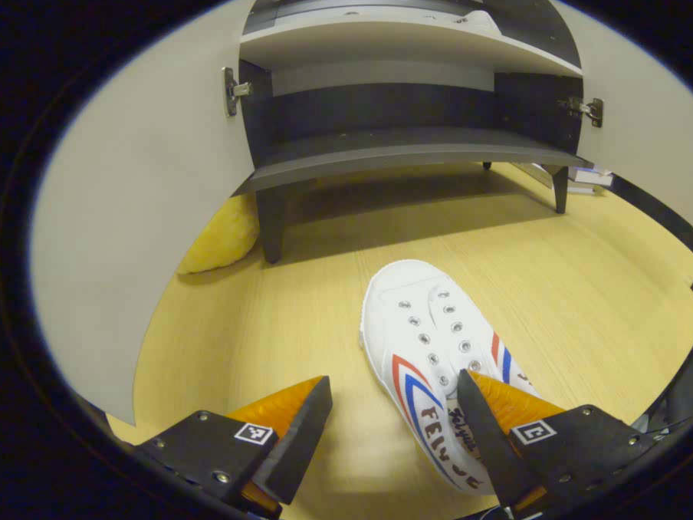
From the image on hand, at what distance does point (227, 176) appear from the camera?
0.177 m

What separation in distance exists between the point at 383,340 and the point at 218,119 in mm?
230

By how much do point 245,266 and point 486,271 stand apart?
292 millimetres

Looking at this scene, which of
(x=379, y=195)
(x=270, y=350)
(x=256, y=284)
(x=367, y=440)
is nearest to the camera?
(x=367, y=440)

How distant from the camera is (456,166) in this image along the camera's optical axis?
0.510 m

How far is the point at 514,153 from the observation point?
0.214 meters

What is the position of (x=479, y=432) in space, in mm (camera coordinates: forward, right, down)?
(76, 57, 96)

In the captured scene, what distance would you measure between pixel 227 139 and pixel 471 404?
0.910 feet

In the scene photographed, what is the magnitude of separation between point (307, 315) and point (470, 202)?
1.049 feet

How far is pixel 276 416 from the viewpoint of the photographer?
9.1cm

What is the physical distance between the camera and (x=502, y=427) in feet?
0.201

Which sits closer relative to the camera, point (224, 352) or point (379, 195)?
point (224, 352)

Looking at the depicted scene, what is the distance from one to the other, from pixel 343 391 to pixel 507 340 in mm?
142

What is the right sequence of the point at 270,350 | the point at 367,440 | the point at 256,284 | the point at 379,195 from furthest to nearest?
the point at 379,195
the point at 256,284
the point at 270,350
the point at 367,440

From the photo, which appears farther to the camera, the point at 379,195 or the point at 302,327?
the point at 379,195

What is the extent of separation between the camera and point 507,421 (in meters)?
0.064

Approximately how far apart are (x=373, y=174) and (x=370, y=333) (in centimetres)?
43.2

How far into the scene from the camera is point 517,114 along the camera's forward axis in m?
0.327

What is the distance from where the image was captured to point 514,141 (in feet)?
0.904

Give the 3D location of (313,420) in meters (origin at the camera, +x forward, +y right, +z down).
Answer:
(0.103, -0.022, 0.095)

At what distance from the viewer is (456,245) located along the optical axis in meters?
0.273

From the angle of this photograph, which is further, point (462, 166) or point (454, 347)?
point (462, 166)

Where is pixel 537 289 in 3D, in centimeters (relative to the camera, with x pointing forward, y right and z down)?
(19.5, 19.5, 3.6)
